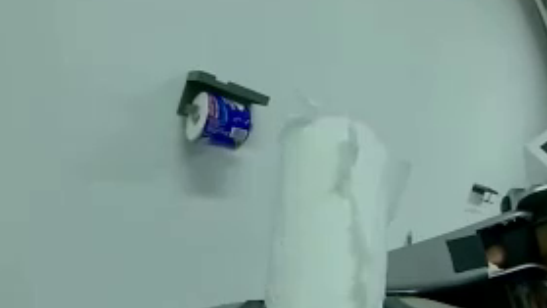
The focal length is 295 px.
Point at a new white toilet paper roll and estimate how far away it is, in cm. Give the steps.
Position in the image: (322, 281)
Edges: (267, 285), (385, 297)
Apparent size = sqrt((385 - 267)**2 + (297 - 285)**2) = 119 px
Actual size ~ 4.0 cm
Distance from the camera = focal length * actual size / apparent size = 295 * 4.0 / 119 = 9.9 cm
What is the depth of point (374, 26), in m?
0.922
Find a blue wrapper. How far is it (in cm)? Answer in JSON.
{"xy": [219, 118], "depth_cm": 55.1}
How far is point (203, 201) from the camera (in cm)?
69.6
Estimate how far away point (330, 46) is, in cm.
82.9
